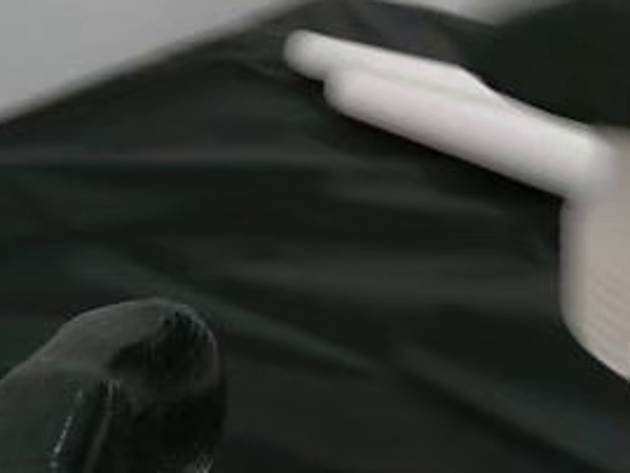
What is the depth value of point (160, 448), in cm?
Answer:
Estimated at 8.3cm.
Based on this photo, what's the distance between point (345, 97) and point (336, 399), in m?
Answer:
It comes to 0.261m.
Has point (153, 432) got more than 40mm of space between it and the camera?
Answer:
Yes.
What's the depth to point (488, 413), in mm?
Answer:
Depth: 343mm.
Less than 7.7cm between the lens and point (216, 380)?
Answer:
No.
